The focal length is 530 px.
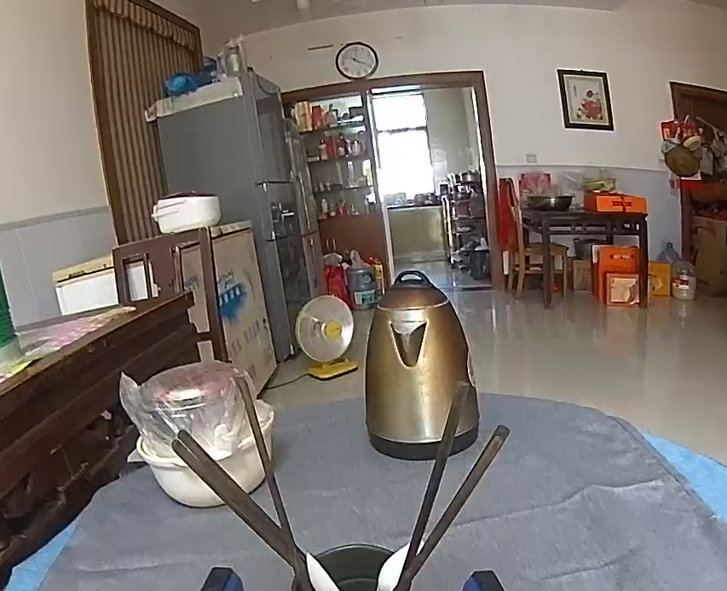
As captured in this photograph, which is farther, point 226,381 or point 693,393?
point 693,393

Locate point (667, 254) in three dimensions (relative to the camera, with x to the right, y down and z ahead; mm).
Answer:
(2835, -560, 4383)

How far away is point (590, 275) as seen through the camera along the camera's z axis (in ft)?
14.03

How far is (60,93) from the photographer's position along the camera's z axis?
2099 mm

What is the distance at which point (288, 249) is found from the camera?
10.856 ft

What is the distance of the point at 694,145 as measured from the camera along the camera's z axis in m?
4.16

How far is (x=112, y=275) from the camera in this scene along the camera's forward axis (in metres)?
1.75

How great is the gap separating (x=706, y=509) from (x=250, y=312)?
2.40 meters

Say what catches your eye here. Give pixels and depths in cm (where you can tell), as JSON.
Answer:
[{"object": "glossy metal kettle", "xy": [418, 373], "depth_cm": 64.3}, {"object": "matt grey cloth", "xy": [508, 565]}]

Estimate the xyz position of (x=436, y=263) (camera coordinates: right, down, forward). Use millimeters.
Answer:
(706, -330, 5100)

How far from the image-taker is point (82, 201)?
225.7cm

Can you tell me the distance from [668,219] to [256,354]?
400.0cm

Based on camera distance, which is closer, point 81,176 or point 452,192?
point 81,176

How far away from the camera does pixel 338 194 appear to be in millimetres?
4797

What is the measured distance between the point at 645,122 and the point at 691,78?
0.77 meters

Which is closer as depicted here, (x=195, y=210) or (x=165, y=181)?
(x=195, y=210)

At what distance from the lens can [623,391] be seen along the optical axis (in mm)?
2275

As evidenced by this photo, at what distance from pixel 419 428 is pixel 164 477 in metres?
0.33
